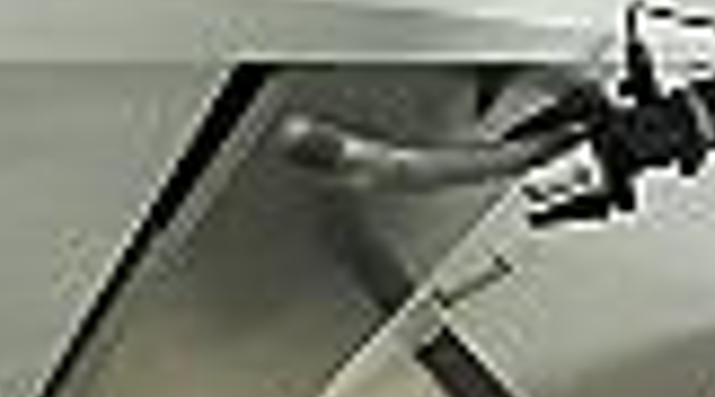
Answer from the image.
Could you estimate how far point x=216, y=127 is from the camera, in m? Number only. 0.441
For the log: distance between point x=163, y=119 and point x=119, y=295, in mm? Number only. 149
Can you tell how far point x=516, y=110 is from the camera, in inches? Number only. 29.9
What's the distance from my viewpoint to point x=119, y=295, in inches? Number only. 20.0
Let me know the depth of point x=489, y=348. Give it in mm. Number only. 1593
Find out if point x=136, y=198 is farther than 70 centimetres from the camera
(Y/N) N
